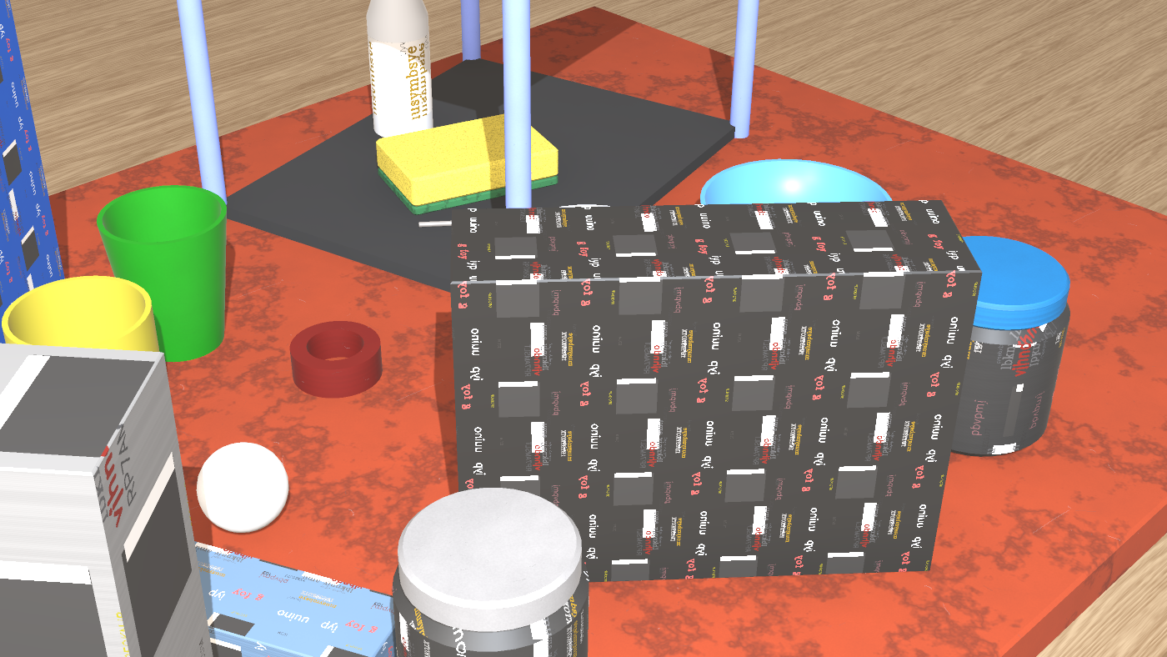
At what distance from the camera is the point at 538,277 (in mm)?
632

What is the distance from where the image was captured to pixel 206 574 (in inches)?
26.23

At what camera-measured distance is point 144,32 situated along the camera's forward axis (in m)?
3.531

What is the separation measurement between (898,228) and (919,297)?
40 mm

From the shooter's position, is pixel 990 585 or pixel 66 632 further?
pixel 990 585

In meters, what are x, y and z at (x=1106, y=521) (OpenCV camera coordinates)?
(0.262, 0.097, 0.763)

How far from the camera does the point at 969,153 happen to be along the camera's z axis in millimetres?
1118

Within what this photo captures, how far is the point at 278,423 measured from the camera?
32.46 inches

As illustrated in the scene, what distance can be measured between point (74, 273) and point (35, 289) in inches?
6.71

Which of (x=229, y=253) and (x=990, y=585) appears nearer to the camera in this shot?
(x=990, y=585)

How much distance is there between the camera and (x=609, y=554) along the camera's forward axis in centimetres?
71.1

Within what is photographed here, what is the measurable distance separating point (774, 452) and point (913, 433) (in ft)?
0.205

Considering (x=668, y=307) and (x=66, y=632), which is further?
(x=668, y=307)

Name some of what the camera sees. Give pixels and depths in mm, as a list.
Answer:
- sponge (457,164): 1011 mm

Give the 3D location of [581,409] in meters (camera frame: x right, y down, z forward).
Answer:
(-0.001, 0.035, 0.666)

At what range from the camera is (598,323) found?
64.2 cm

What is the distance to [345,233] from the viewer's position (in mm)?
986

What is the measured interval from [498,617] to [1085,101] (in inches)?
117.52
